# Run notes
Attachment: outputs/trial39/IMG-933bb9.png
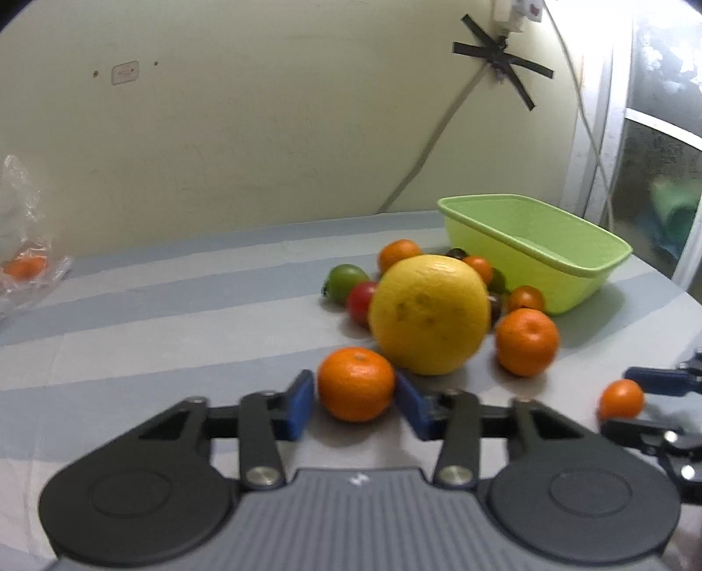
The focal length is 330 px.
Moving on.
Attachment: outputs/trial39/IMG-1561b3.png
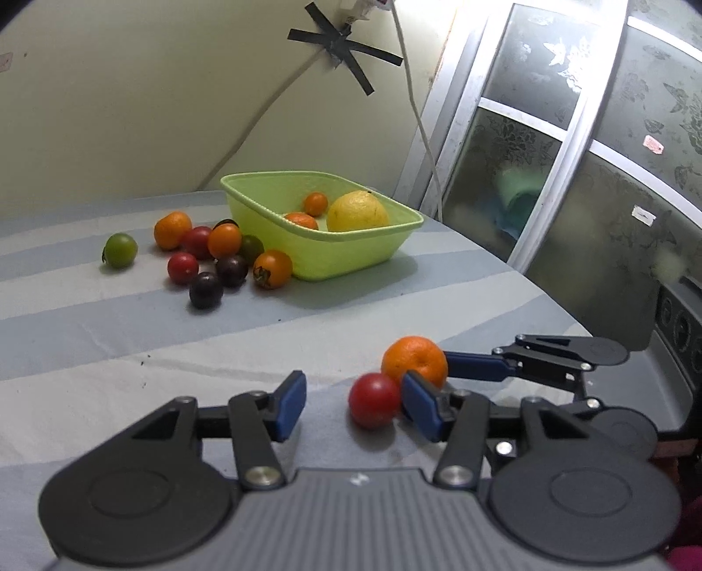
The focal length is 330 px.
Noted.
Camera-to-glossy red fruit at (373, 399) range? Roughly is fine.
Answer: roughly 159 millimetres
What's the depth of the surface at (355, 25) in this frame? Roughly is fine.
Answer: roughly 400 millimetres
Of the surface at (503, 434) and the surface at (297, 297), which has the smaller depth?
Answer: the surface at (503, 434)
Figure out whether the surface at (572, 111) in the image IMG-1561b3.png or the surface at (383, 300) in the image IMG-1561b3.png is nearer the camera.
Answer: the surface at (383, 300) in the image IMG-1561b3.png
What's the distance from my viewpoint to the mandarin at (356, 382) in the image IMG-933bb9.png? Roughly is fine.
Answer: roughly 127 millimetres
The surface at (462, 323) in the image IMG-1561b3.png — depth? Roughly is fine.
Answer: roughly 293 millimetres
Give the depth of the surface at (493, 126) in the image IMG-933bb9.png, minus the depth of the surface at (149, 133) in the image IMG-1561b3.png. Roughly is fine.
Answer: 116 millimetres
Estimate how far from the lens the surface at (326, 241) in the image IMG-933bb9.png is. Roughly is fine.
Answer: roughly 336 millimetres
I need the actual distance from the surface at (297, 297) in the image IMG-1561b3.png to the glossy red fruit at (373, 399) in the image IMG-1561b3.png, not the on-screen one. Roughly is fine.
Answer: roughly 129 millimetres
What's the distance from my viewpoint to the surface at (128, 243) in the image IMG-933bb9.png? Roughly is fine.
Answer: roughly 333 millimetres
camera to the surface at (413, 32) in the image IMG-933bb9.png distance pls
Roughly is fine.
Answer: roughly 325 millimetres
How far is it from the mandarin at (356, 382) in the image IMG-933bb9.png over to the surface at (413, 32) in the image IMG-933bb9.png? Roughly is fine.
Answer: roughly 447 millimetres
